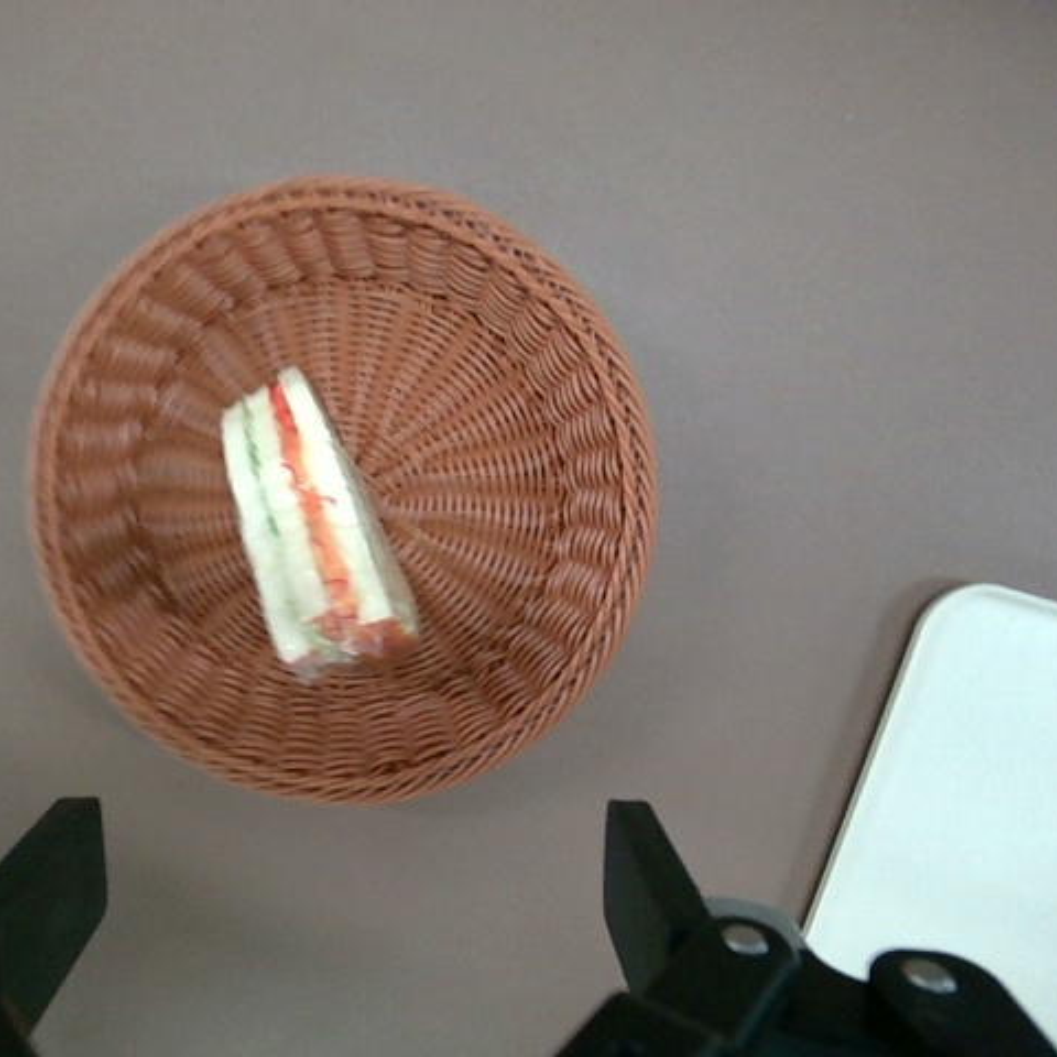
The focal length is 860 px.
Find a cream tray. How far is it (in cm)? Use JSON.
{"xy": [1003, 818], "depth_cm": 47.5}
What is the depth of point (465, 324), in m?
0.43
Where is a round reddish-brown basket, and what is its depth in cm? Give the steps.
Pixel: (540, 441)
Endpoints: (31, 489), (655, 489)
Apparent size = 655 - 31 = 624 px
Real size ~ 29.0 cm
Depth = focal length * real size / apparent size = 860 * 29.0 / 624 = 40.0 cm
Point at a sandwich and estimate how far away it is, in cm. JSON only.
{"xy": [309, 529], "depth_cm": 35.1}
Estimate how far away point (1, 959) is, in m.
0.11
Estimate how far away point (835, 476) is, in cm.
45.2
